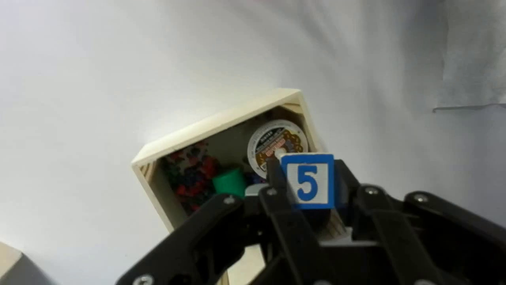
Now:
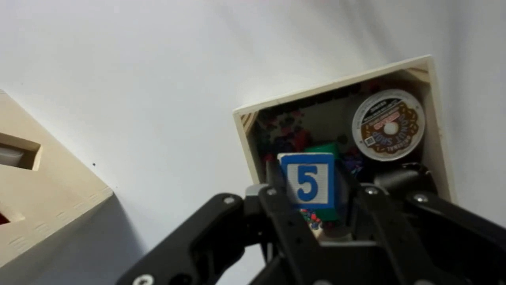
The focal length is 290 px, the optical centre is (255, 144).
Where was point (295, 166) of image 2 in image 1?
moved
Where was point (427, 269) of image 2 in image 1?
on the gripper
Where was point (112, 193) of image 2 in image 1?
[21, 254]
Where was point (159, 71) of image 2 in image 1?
[50, 122]
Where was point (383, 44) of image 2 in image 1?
[268, 72]
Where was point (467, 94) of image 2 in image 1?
[342, 106]
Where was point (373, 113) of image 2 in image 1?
[263, 143]
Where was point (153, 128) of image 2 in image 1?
[56, 180]
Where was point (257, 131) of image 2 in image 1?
[166, 166]
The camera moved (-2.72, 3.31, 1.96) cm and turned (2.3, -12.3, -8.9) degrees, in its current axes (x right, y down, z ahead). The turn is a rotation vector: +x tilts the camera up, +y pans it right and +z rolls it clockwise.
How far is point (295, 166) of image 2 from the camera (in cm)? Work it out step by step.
In image 1: it moved, so can't triangulate
Depth by eye ≈ 16.7 cm
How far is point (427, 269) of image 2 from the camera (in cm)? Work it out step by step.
In image 1: it moves with the camera, so can't triangulate
Depth by eye ≈ 7.5 cm
